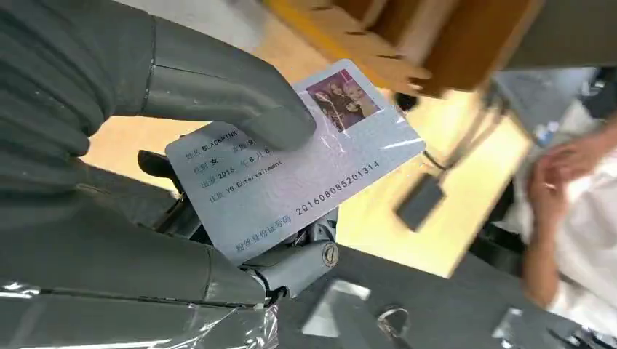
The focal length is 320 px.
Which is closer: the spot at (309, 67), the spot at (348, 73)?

The spot at (348, 73).

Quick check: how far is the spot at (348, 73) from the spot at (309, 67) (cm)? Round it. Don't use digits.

Seventeen centimetres.

